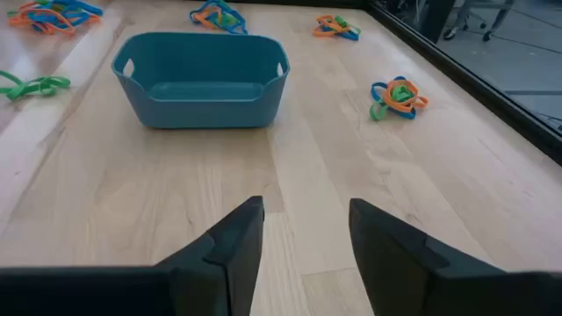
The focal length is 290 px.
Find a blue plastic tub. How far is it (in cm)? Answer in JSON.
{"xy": [205, 82], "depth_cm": 33.5}
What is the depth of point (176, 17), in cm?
51.1
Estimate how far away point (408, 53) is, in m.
0.49
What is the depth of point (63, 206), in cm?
20.3
